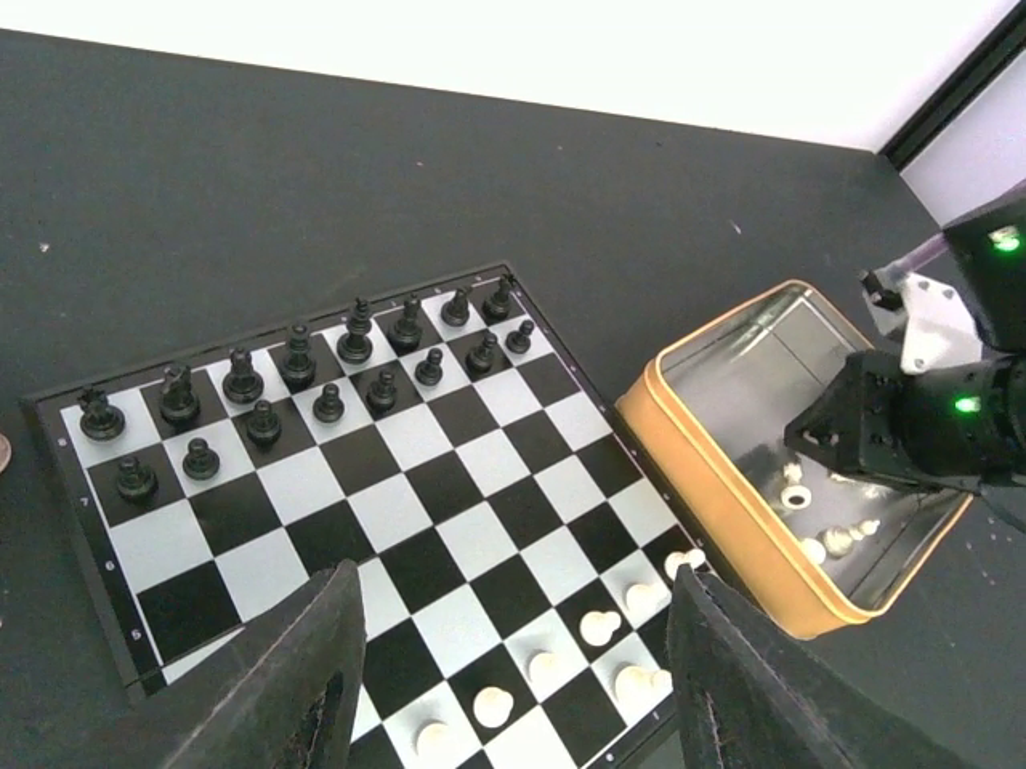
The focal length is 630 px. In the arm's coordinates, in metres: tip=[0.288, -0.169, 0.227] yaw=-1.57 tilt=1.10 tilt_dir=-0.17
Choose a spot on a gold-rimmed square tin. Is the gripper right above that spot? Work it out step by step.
Gold-rimmed square tin: pixel (714, 537)
Going straight down, the gripper lands at: (358, 746)
Error right in the image ≈ 0.186 m
Error up in the image ≈ 0.116 m
Image right, in the arm's axes = (cos(yaw), sin(yaw)) = (cos(-1.57), sin(-1.57)) = (0.001, -1.000)
Image up, in the arm's axes = (-sin(yaw), cos(yaw)) = (1.000, 0.001)
Move = error right · image right + error up · image up = 0.186 · (0.001, -1.000) + 0.116 · (1.000, 0.001) = (0.116, -0.186) m
Target = tip + move = (0.288, -0.169) + (0.116, -0.186) = (0.404, -0.355) m
Distance to move = √(0.116² + (-0.186)²) = 0.219 m
Lined up (within 0.02 m)? 0.219 ≥ 0.02, so no
